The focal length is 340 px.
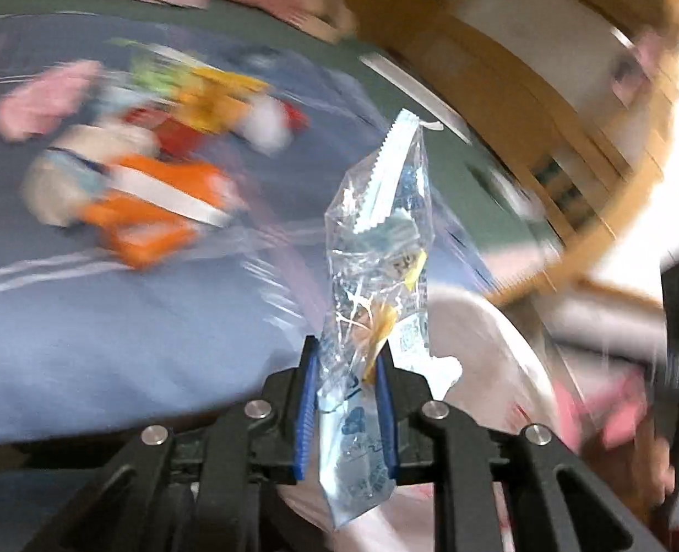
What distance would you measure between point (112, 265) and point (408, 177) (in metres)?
0.216

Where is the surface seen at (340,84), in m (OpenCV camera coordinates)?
(0.001, -0.457, 0.719)

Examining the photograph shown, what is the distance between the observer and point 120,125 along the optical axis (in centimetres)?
24.0

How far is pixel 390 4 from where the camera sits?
1344 mm

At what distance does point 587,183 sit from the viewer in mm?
1125

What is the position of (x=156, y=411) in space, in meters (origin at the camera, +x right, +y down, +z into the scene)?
(-0.121, 0.091, 0.188)

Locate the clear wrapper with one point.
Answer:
(378, 260)

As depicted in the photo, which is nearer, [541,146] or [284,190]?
[284,190]

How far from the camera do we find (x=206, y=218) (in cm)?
26.8

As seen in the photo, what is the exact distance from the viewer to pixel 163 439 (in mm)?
63

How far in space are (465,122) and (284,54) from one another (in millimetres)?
1057

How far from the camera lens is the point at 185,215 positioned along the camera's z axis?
249 millimetres

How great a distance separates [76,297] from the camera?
7.15 inches

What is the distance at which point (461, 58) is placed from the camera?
142.7 centimetres

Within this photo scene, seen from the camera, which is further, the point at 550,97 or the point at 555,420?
the point at 550,97

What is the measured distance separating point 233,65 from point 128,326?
51.0cm

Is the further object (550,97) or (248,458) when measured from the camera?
(550,97)

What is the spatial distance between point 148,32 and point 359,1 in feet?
4.366
